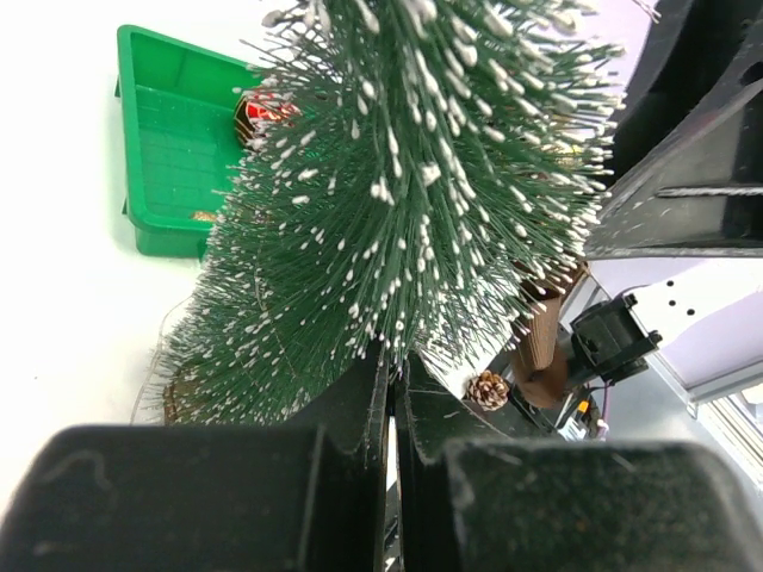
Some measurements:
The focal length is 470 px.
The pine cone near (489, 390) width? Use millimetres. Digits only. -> 44
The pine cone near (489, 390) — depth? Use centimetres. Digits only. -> 52
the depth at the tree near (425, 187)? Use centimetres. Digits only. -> 10
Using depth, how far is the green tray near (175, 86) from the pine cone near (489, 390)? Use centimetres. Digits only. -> 48
